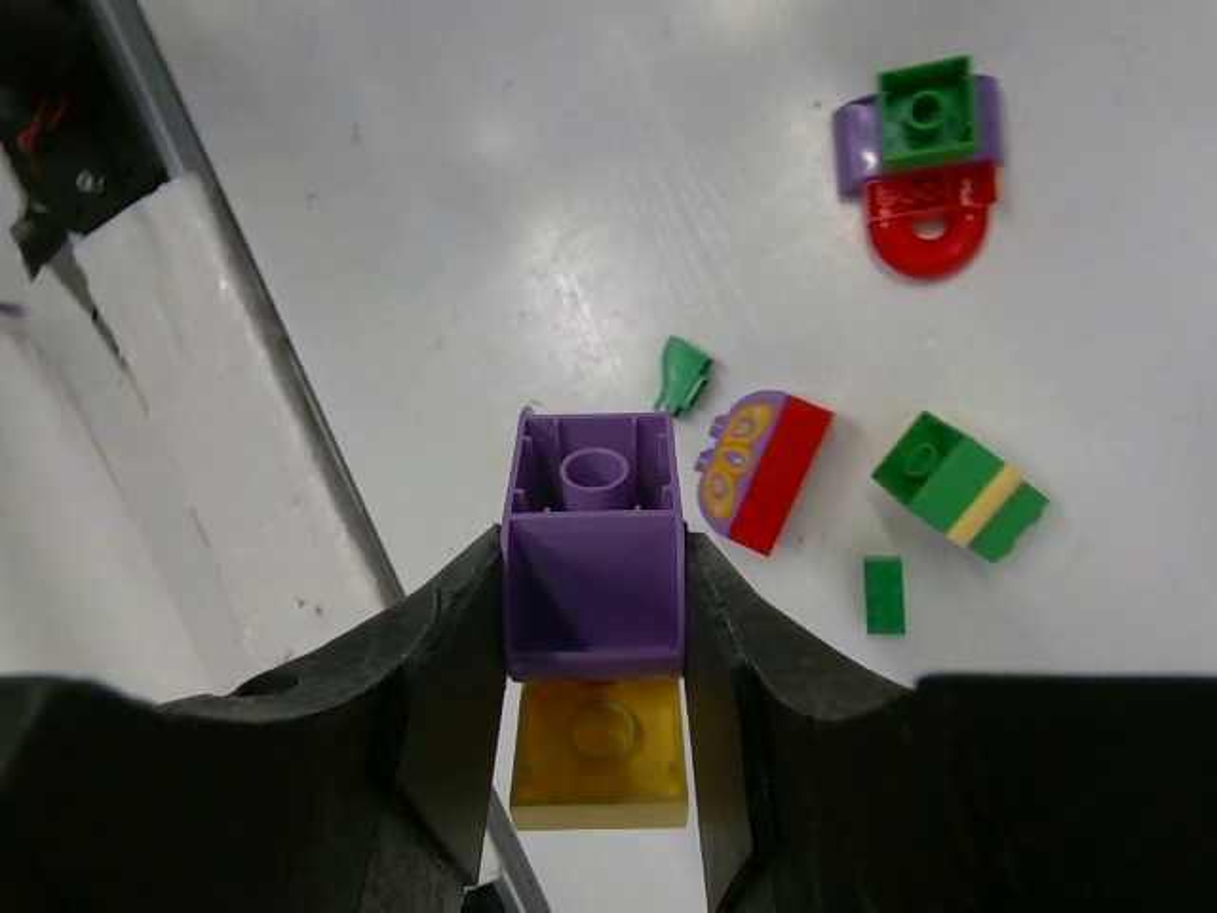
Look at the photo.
[request] In a depth visualization where nearer surfaces are drawn brighter, which would appear brighter, the green brick at pixel <927, 99> or the purple brick at pixel <594, 524>?
[reply] the purple brick
[request] Two claims: the yellow brick at pixel <598, 742> is to the left of the green brick at pixel <927, 99>, or the yellow brick at pixel <598, 742> is to the right of the green brick at pixel <927, 99>, from the camera's view. Which direction appears in the true claim: right or left?
[reply] left
[request] If this image were mirrored top-to-bottom, would the green brick at pixel <927, 99> then be to the left or right of the purple brick at pixel <594, 524>?
[reply] right
[request] Rejecting the object shown lower in the frame, which of the green brick at pixel <927, 99> or the yellow brick at pixel <598, 742> would be chosen?
[reply] the green brick
[request] Towing the purple brick at pixel <594, 524> and the green brick at pixel <927, 99> away from the lens together, is the green brick at pixel <927, 99> the trailing one?
[reply] no
